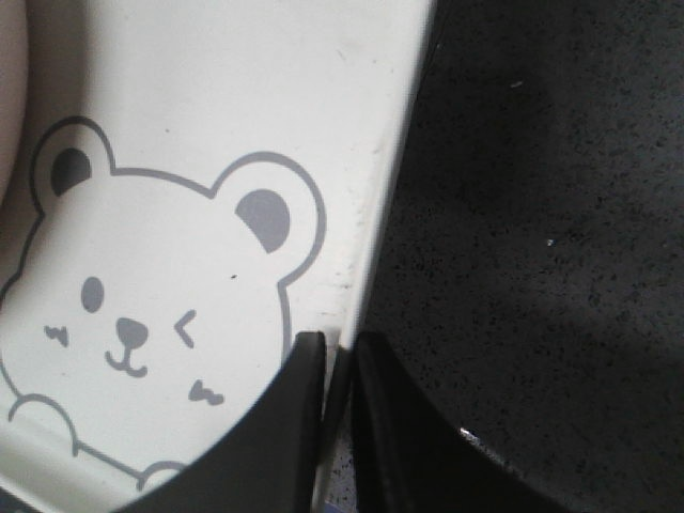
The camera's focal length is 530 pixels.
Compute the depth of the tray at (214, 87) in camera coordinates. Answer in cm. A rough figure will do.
Along the camera's viewing axis, the tray at (214, 87) is 14 centimeters out.
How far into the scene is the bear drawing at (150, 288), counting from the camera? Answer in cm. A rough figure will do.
The depth of the bear drawing at (150, 288) is 15 centimeters.
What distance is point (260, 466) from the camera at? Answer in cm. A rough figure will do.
Along the camera's viewing axis, point (260, 466) is 7 centimeters out.
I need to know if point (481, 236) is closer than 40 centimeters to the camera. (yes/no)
Yes
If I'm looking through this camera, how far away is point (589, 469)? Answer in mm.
From the lens, point (589, 469) is about 192 millimeters away.
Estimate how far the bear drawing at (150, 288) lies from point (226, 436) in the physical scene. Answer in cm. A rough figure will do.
The distance from point (226, 436) to the bear drawing at (150, 288) is 8 centimeters.
